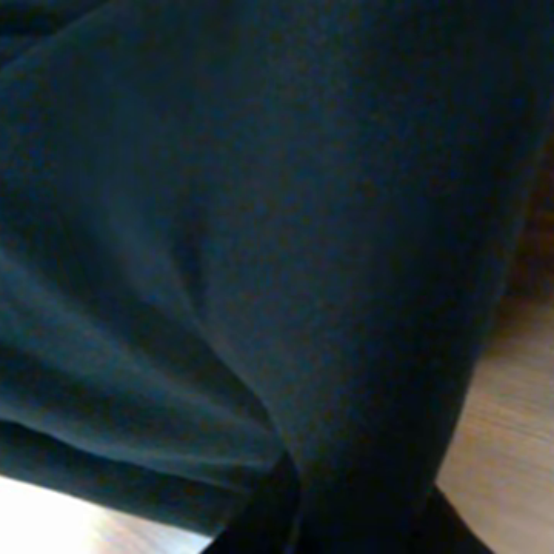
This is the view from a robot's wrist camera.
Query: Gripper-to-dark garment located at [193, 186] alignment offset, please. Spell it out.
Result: Four centimetres left, four centimetres up.
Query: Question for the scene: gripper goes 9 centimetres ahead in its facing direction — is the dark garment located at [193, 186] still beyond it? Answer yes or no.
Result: No.
